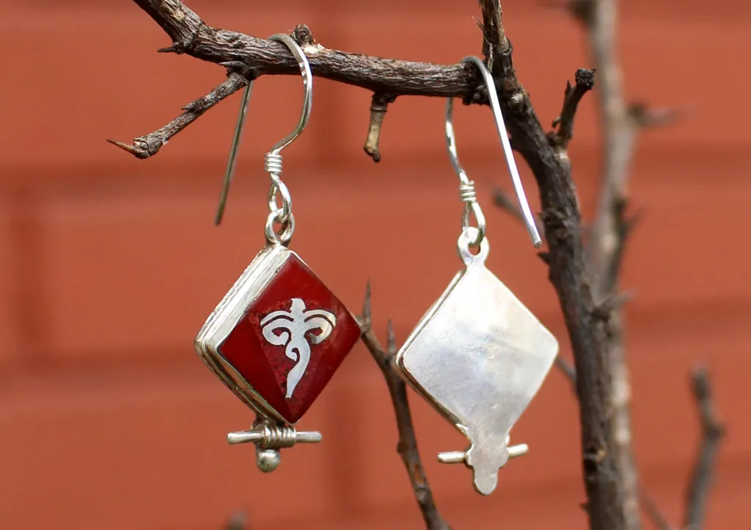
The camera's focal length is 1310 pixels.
the red coral earring located at (276, 317) size along longest axis (m) ... 0.044
width of the earring located at (480, 337) in scene (m) ... 0.015
longest side of the silver ear wire located at (277, 149) (m) ... 0.021
